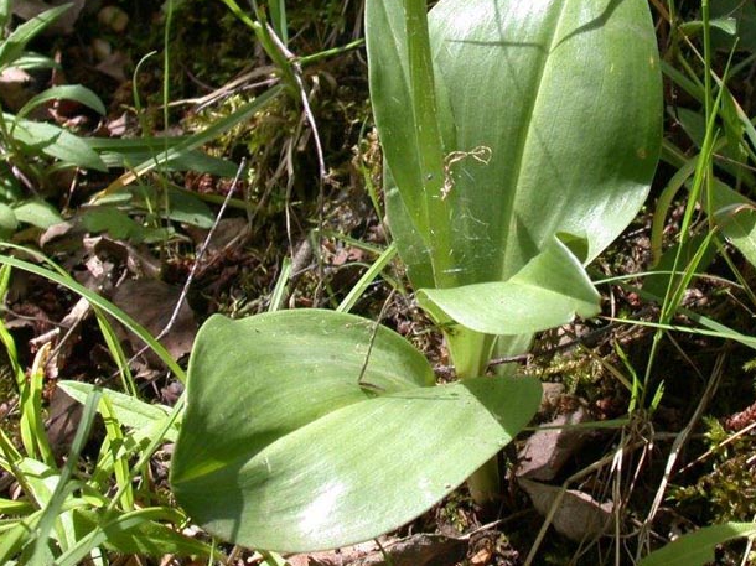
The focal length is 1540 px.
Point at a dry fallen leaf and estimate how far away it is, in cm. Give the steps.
Location: (569, 510)
Opposite edges: (518, 483), (606, 528)
Span in the image = √((606 − 518)² + (528 − 483)²) = 99 px
Physical span ≈ 3.0 cm
Distance = focal length × physical span ÷ span in the image = 1540 × 3.0 ÷ 99 = 46.7 cm
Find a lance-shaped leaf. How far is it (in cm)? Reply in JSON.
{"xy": [526, 105], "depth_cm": 47.4}
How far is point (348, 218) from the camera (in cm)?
55.6
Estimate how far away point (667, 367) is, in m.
0.491
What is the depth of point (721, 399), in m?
0.481
